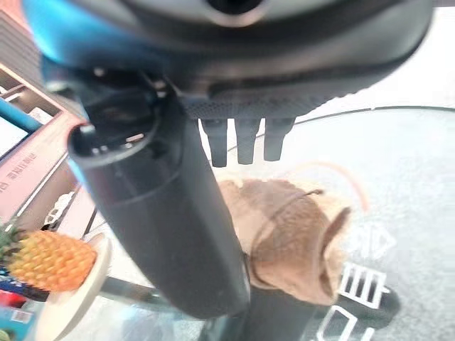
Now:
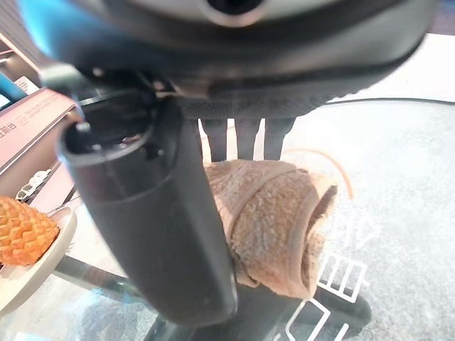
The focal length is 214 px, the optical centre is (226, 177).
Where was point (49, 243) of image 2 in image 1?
[89, 267]
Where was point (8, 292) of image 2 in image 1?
[61, 317]
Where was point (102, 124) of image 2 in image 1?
on the gripper
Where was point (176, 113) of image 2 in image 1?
on the gripper
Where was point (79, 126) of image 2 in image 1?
on the gripper
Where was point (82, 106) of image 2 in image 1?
on the gripper
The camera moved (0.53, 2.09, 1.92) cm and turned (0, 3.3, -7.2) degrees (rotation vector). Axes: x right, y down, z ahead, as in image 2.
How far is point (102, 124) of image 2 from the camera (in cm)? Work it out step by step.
Same point in image 1: it moves with the camera, so can't triangulate
Depth by eye: about 5.5 cm
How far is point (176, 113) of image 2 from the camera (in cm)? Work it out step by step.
Same point in image 1: it moves with the camera, so can't triangulate
Depth by eye: about 5.9 cm
